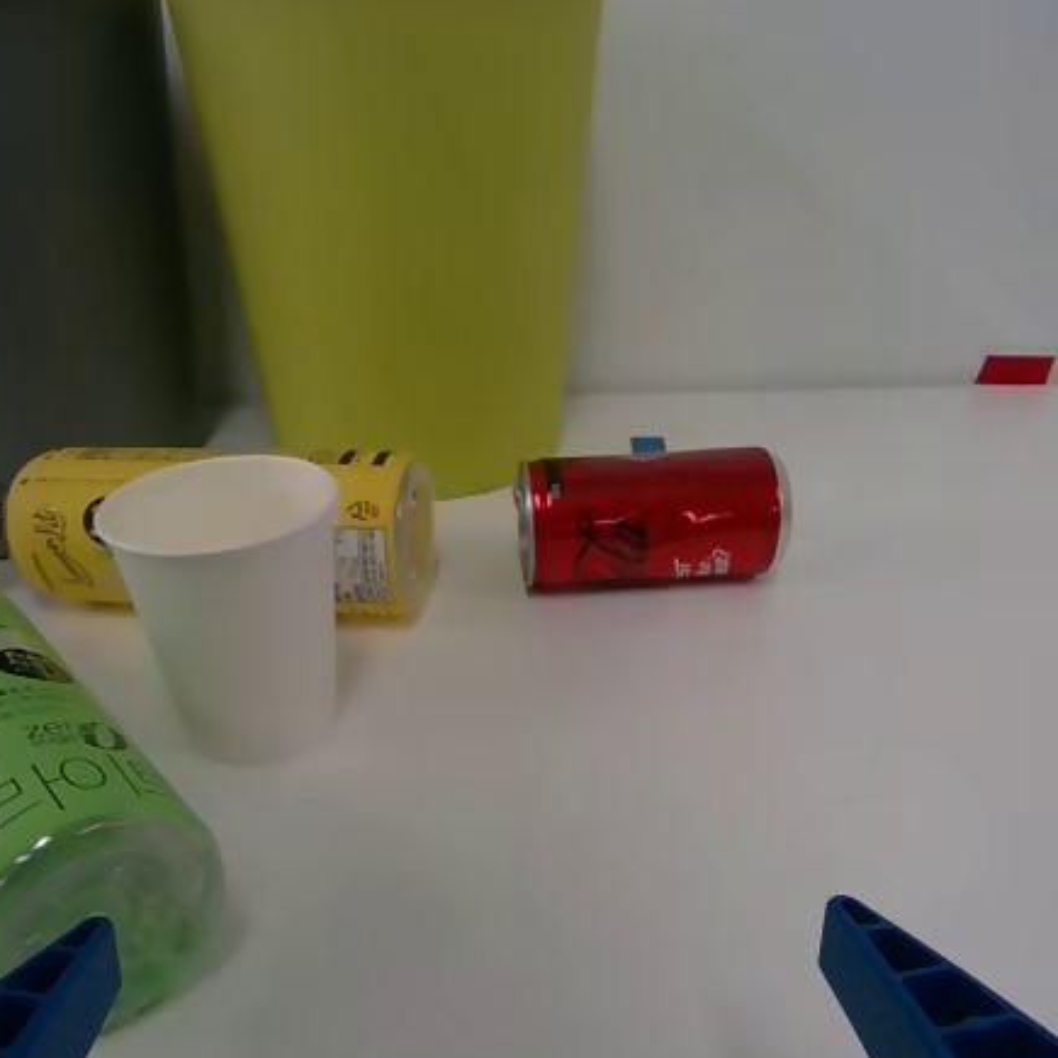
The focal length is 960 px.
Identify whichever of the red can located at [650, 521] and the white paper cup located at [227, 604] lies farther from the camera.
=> The red can.
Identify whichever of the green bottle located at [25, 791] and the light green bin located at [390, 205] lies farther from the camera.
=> The light green bin.
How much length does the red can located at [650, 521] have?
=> 106 millimetres.
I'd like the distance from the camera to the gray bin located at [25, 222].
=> 423 millimetres.
